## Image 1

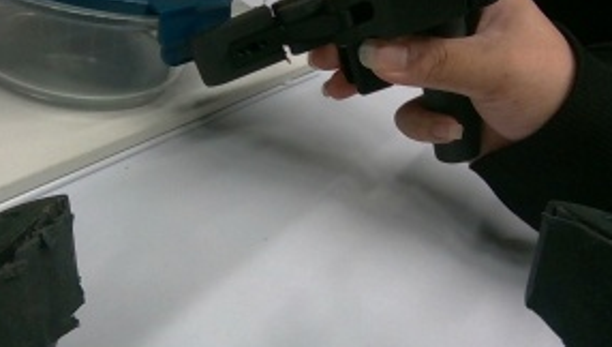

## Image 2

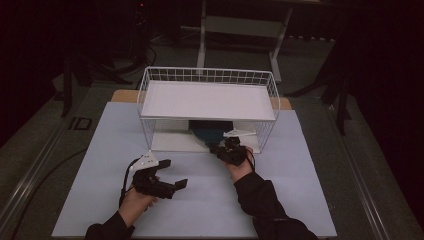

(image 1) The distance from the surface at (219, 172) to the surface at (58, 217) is 19 centimetres.
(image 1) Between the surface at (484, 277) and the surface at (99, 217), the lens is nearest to the surface at (99, 217).
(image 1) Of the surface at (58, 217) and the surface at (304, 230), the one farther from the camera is the surface at (304, 230).
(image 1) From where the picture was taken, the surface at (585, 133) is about 23 centimetres away.
